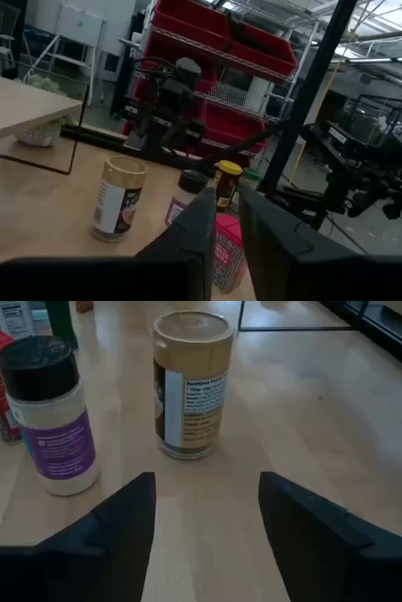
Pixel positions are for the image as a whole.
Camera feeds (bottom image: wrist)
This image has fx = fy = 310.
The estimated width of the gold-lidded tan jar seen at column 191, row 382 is 6 cm.
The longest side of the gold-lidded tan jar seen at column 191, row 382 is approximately 12 cm.
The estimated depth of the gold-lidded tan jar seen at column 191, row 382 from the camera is 22 cm.
